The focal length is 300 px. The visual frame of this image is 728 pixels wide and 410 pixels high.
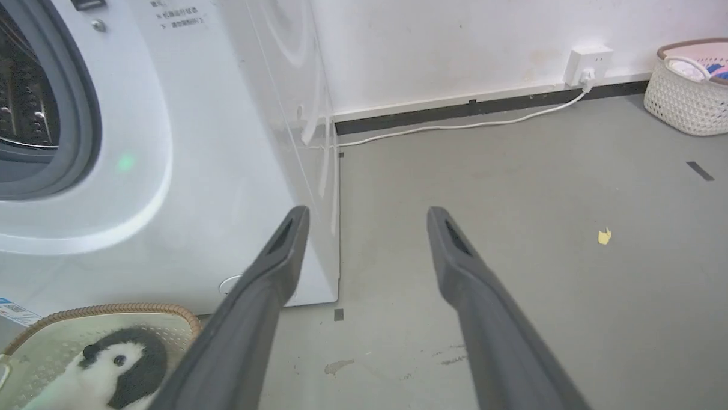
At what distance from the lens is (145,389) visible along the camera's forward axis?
372mm

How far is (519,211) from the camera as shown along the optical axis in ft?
1.998

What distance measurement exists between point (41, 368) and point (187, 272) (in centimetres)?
26.3

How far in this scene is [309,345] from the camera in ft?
1.581

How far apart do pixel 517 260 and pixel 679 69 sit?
0.638 m

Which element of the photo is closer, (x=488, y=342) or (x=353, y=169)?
(x=488, y=342)

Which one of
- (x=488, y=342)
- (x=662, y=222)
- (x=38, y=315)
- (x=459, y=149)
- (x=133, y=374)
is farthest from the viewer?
(x=459, y=149)

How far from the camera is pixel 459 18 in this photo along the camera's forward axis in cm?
66.9

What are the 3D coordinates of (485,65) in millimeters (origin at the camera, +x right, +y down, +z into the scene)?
(313, -360, 750)

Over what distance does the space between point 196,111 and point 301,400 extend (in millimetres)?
414

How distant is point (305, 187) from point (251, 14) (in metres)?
0.182

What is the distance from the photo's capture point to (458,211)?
62.7 cm

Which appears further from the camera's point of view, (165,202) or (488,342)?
(165,202)

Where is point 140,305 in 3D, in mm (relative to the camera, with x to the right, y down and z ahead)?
(-301, 135, 388)

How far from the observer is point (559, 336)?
0.444 meters

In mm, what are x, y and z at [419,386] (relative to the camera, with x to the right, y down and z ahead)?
(80, 261, 425)

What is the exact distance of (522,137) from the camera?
2.490 feet

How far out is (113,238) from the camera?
1.133 feet

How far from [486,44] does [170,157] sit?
0.744 metres

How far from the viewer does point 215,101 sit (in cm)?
22.7

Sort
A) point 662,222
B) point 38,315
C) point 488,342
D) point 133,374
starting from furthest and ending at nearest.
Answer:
point 662,222
point 38,315
point 133,374
point 488,342

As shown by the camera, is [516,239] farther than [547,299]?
Yes

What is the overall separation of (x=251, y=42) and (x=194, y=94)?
0.200 ft
